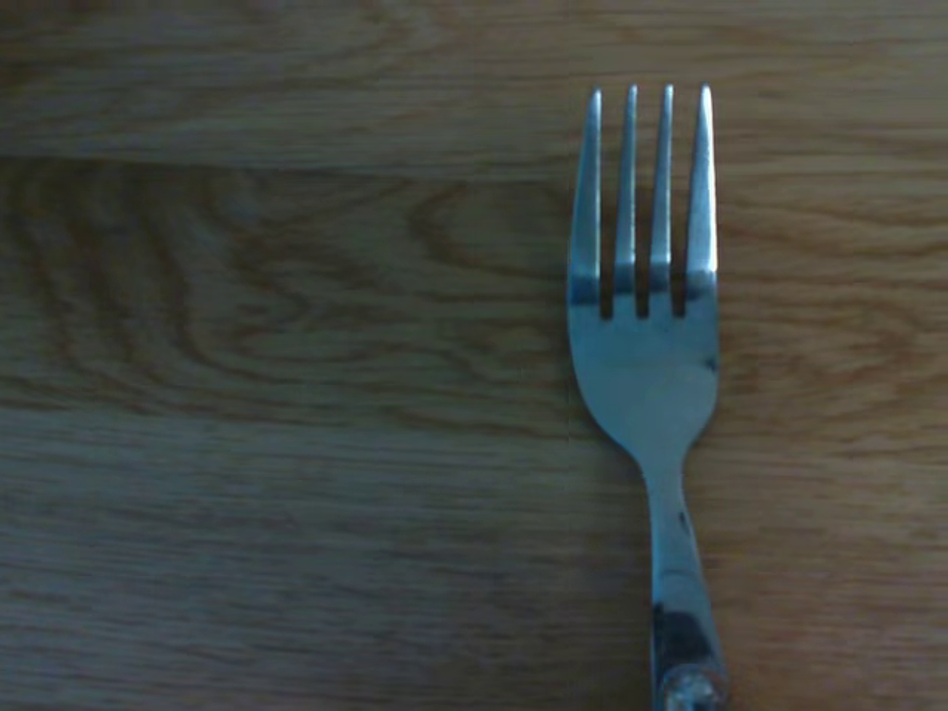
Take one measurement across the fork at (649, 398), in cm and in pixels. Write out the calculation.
Physical size ≈ 2.3 cm
Opposite edges: (584, 400), (716, 396)
Apparent size = √((716 - 584)² + (400 - 396)²) = 132 px
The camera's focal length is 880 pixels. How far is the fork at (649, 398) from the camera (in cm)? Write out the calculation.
Depth = focal length · physical size / apparent size = 880 · 2.3 / 132 = 15.3 cm
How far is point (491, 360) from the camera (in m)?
0.167
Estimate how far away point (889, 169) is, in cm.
17.7
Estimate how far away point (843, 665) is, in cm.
15.2
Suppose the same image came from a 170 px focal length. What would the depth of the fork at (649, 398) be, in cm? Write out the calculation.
Depth = focal length · physical size / apparent size = 170 · 2.3 / 132 = 3.0 cm
